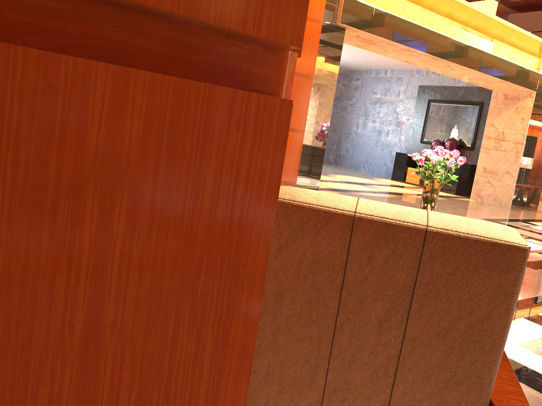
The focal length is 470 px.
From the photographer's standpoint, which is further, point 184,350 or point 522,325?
point 522,325

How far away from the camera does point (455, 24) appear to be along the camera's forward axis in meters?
8.69

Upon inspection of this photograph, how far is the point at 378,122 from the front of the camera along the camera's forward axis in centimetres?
1574

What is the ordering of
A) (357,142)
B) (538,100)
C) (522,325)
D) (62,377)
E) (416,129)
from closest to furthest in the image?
(62,377) < (522,325) < (538,100) < (416,129) < (357,142)

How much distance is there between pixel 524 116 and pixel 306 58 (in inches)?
261

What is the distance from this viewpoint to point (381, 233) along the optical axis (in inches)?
38.0

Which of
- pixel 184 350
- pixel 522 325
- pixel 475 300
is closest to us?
pixel 184 350

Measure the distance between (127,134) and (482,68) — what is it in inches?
399

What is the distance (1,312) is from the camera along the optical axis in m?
0.35

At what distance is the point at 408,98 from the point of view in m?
14.8

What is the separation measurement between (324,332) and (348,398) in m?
0.17

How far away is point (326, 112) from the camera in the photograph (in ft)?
23.9

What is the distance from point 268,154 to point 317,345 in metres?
0.73

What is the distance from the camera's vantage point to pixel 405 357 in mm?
1012

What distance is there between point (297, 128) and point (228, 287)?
660 centimetres

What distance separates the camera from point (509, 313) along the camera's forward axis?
94 centimetres

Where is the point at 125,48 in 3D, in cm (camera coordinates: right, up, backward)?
(-12, 11, -38)

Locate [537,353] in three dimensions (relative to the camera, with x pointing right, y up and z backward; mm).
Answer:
(1581, -1008, -2782)

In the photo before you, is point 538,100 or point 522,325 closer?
point 522,325

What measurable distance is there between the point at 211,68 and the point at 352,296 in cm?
72

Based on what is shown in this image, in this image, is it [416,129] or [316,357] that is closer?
[316,357]

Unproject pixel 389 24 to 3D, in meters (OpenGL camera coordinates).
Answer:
(1.92, 2.59, -7.59)

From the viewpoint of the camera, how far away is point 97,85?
353mm
